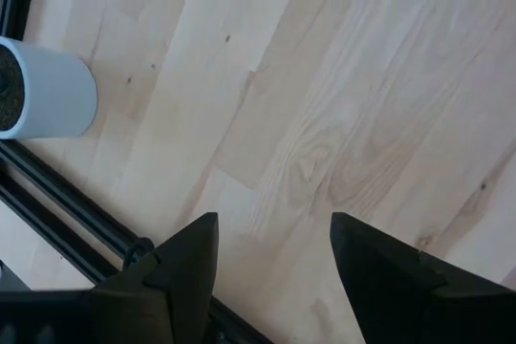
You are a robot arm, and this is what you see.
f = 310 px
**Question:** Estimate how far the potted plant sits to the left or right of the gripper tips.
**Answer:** 0.212 m to the left

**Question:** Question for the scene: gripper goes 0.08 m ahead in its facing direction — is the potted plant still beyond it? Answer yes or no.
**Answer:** Yes

